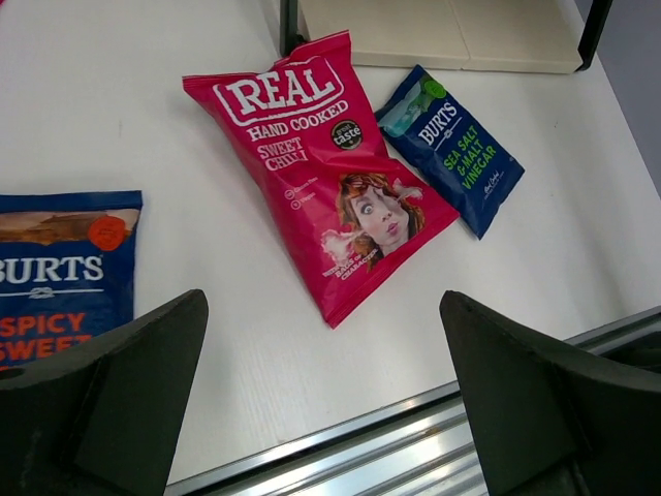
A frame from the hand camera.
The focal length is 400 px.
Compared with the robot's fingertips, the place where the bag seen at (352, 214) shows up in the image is higher.
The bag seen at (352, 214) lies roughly 238 mm from the fingertips.
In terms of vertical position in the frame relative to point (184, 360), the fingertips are further up.
